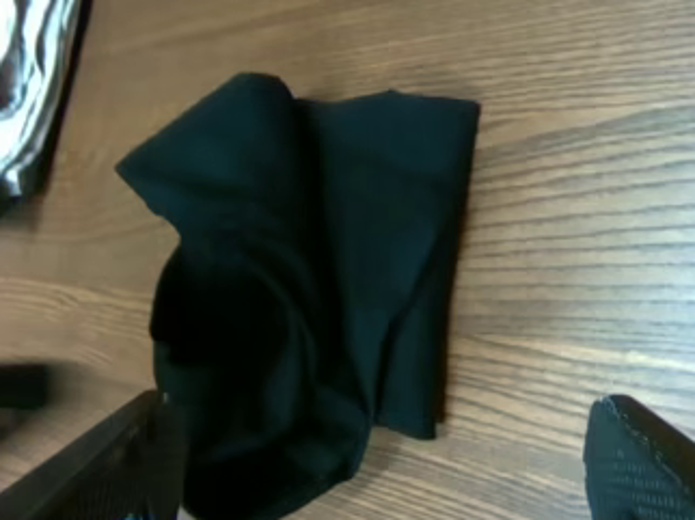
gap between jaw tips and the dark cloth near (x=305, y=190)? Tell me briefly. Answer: The dark cloth lies roughly 0.307 m from the fingertips.
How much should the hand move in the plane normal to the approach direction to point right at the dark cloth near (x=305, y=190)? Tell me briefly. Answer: Go 0.045 m left and 0.102 m down.
